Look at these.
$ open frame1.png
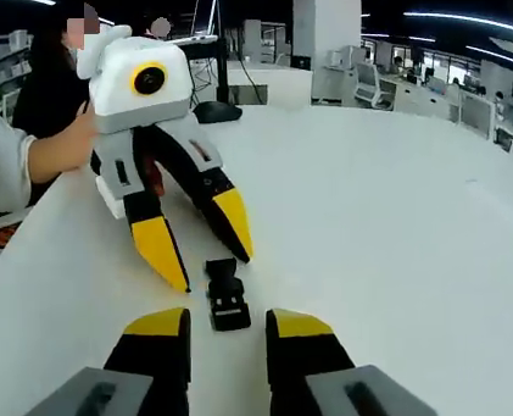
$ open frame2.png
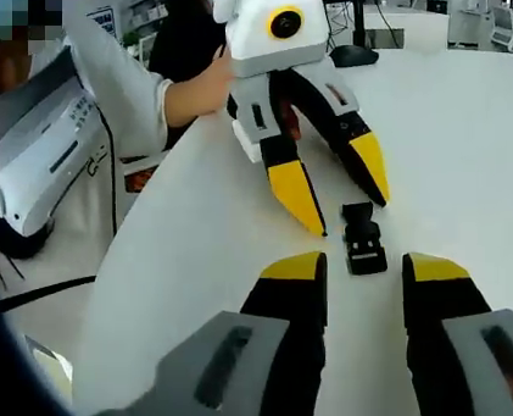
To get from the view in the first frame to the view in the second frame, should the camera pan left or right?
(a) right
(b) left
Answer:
b
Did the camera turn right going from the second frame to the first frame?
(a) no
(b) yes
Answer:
b
